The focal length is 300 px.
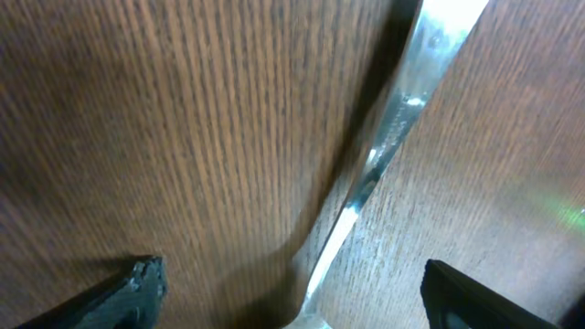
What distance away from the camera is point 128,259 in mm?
93

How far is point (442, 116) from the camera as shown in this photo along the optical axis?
90mm

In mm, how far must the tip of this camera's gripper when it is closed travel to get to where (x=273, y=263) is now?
16

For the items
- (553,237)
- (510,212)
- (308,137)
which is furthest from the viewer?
(553,237)

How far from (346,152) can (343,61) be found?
2.7 cm

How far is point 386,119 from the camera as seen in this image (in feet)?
0.24

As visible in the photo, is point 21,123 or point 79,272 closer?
point 21,123

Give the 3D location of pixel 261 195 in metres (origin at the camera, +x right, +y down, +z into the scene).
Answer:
(-0.008, 0.010, 0.090)

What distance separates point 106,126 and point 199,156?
2.2 centimetres

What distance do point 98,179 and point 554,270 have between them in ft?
0.75

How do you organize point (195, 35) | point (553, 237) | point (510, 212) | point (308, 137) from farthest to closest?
1. point (553, 237)
2. point (510, 212)
3. point (308, 137)
4. point (195, 35)

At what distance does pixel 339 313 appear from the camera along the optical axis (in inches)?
5.52

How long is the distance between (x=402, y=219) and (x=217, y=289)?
7.5 centimetres

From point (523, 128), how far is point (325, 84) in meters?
0.07

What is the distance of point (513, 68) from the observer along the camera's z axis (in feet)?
0.28

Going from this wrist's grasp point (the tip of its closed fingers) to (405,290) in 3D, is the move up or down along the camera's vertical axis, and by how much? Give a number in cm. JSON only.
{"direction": "down", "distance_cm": 2.6}

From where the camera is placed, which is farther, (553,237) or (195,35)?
(553,237)

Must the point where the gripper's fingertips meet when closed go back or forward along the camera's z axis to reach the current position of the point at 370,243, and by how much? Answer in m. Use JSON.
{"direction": "forward", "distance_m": 0.021}

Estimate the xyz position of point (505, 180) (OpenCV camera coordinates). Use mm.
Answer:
(83, 7, 113)

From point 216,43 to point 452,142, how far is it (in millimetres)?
79

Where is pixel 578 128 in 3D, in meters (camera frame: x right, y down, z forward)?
(0.104, -0.013, 0.106)

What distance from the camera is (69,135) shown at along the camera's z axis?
0.07 meters

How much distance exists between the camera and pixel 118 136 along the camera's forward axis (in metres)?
0.07

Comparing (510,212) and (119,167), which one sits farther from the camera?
(510,212)

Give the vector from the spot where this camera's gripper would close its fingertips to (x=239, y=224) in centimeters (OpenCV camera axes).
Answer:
(-1.6, -1.5, 0.0)

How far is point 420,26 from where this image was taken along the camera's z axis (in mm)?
65

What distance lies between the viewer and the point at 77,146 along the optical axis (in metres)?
0.07
